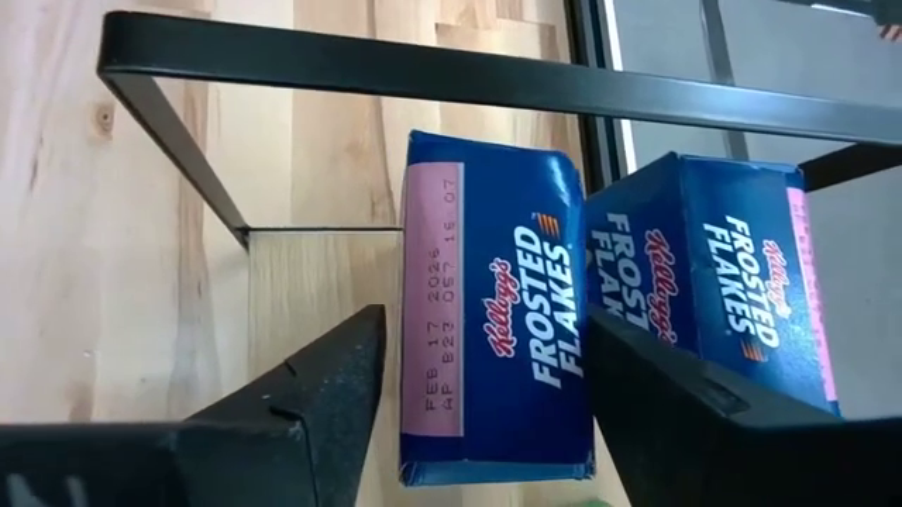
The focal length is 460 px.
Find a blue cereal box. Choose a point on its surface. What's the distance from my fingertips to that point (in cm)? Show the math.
Where the fingertips would meet: pixel (491, 332), depth: about 10.9 cm
Blue cereal box: pixel (496, 417), depth: about 8.8 cm
Ahead = object depth - fingertip depth = 8.8 - 10.9 = -2.1 cm
Right of the fingertips: about -0.1 cm
Down from the fingertips: about 1.3 cm
Total distance = sqrt(ahead^2 + right^2 + down^2) = sqrt((-2.1)^2 + (-0.1)^2 + 1.3^2) = 2.5 cm
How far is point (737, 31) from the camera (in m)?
1.629
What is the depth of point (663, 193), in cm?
12.4
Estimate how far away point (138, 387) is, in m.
0.218
